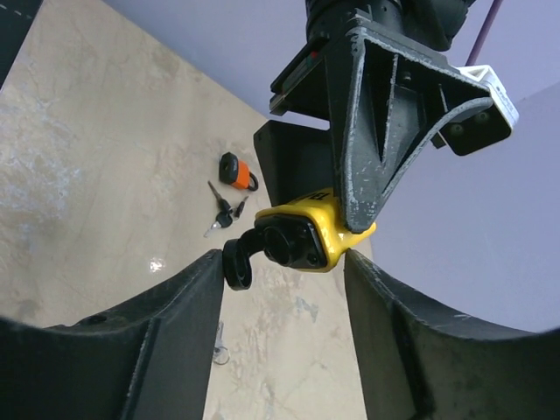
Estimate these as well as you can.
<question>Please tell me the depth of the surface at (x=222, y=27) as seen from the camera. (Unit: m)</question>
<answer>0.52 m</answer>
<question>Please compare the surface at (x=216, y=73) and the surface at (x=315, y=57) and say which is nearer to the camera.</question>
<answer>the surface at (x=315, y=57)</answer>
<question>What depth does the camera see the surface at (x=196, y=44) at, in m?</question>
<answer>0.54 m</answer>
<question>Check: the surface at (x=396, y=44) nearer than 0.3 m to camera?</question>
<answer>yes</answer>
<question>Estimate the distance from the camera to the surface at (x=192, y=230). (Unit: m)</question>
<answer>0.43 m</answer>
